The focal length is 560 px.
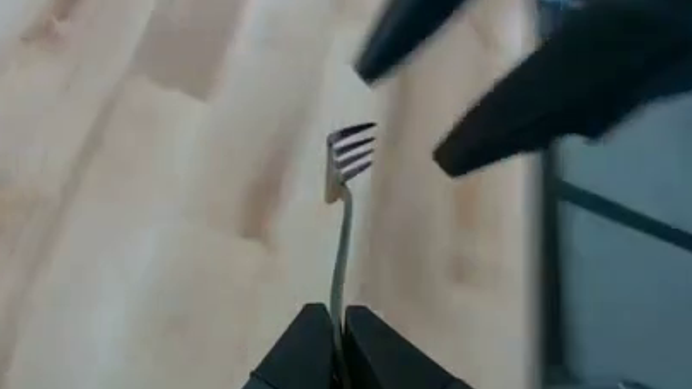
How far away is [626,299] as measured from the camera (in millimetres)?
1724

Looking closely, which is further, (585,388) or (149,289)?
(585,388)

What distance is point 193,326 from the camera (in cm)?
21.5

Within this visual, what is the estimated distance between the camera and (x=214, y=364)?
0.690 ft

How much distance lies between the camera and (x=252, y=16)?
312 millimetres

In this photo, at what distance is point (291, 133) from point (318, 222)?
5.0 centimetres

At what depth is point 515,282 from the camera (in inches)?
11.46

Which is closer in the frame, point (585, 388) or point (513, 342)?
point (585, 388)

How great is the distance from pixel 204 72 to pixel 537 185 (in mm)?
198

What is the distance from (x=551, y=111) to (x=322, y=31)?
0.231m

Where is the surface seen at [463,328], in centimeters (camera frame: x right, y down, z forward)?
(5.5, 6.4, 26.5)

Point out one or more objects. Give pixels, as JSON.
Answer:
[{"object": "fork", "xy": [342, 210]}]

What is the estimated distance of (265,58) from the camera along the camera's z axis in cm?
30.0

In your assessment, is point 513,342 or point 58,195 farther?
point 513,342

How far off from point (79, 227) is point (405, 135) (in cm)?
17.6

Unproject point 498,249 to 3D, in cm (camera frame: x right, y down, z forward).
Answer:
(7.9, 3.0, 29.8)

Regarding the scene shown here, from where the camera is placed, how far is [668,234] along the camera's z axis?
1960 millimetres

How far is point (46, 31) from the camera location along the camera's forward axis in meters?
0.256
